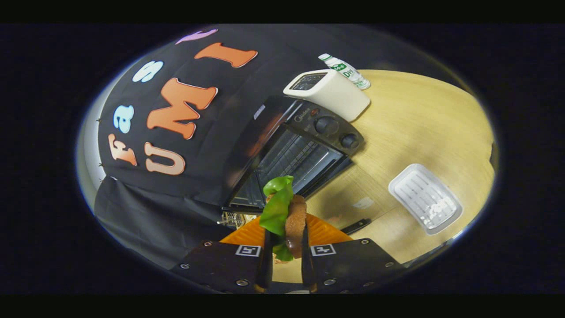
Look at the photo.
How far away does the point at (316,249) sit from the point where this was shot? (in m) 0.068 meters
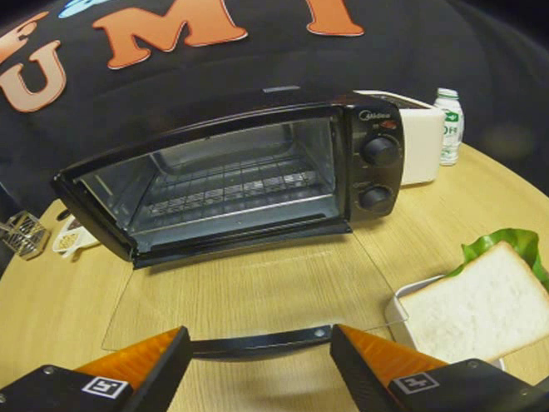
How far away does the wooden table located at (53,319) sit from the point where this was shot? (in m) 0.298 meters
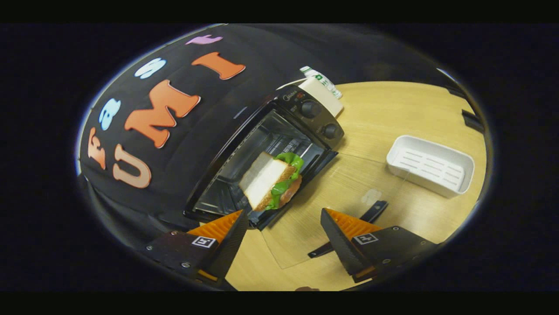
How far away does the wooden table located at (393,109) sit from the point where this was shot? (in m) 0.224 meters
